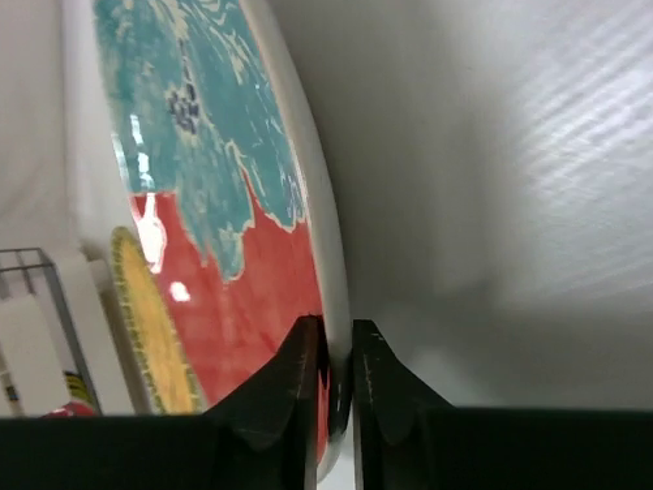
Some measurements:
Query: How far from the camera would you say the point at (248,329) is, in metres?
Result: approximately 0.22 m
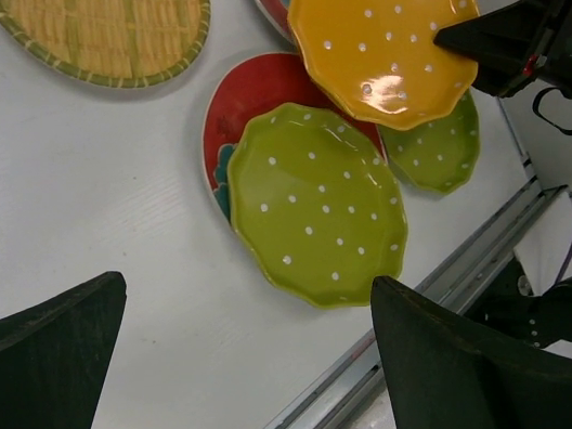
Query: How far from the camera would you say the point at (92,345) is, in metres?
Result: approximately 0.12 m
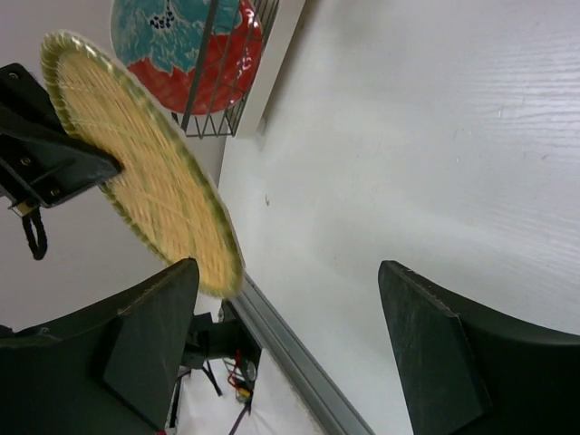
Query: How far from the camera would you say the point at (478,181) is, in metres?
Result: approximately 0.26 m
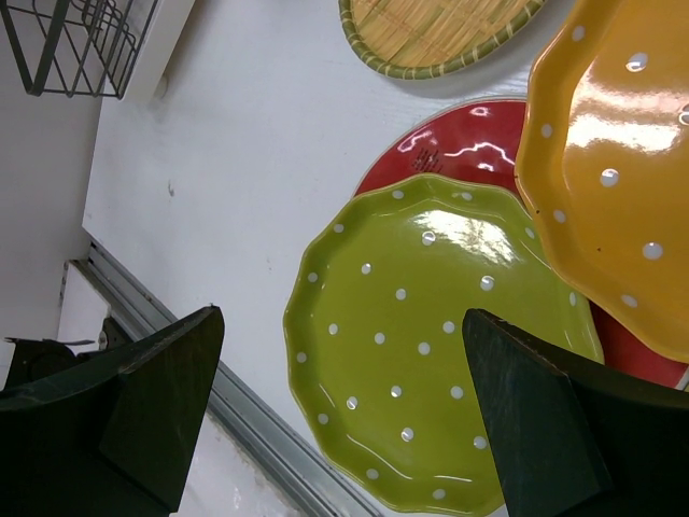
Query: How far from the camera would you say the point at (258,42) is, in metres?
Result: approximately 0.42 m
